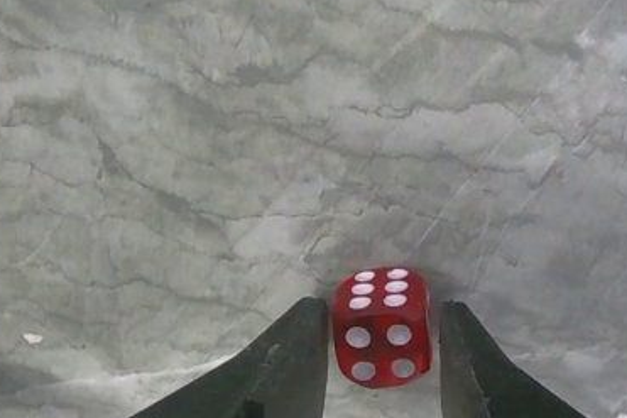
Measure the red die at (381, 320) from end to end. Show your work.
Physical span ≈ 2.2 cm
Opposite edges: (378, 270), (385, 387)
Span in the image = sqrt((385 - 378)^2 + (387 - 270)^2) = 117 px
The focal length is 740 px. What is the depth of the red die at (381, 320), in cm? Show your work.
Distance = focal length * physical span / span in the image = 740 * 2.2 / 117 = 13.9 cm
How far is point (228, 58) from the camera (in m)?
0.131
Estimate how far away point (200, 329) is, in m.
0.155
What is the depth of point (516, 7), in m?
0.126
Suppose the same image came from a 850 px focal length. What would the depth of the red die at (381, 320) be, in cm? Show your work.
Distance = focal length * physical span / span in the image = 850 * 2.2 / 117 = 16.0 cm
